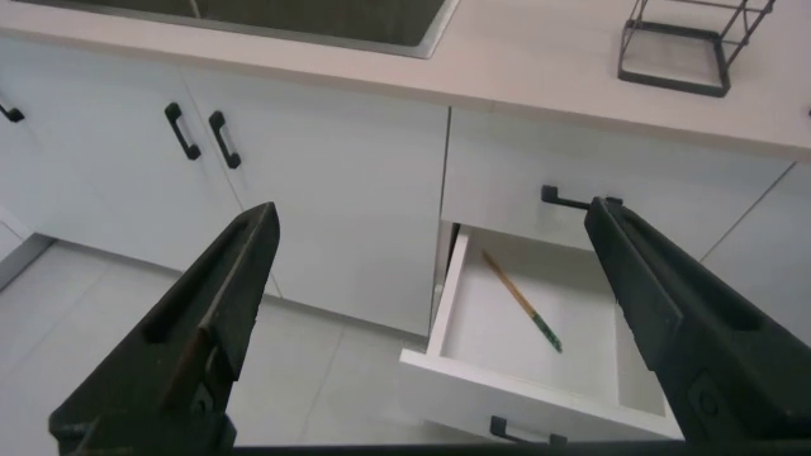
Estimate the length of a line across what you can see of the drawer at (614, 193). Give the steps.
Actual span ≈ 37.4 cm
Edge pixels: (448, 166), (743, 214)
Apparent span = √((743 − 448)² + (214 − 166)²) = 299 px
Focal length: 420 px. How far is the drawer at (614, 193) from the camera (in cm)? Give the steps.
Depth = focal length × actual span ÷ apparent span = 420 × 37.4 ÷ 299 = 52.5 cm
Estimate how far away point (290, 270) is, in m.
0.929
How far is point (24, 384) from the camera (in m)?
1.043
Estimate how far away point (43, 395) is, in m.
1.026
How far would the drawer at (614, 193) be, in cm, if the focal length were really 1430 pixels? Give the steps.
Depth = focal length × actual span ÷ apparent span = 1430 × 37.4 ÷ 299 = 178.9 cm
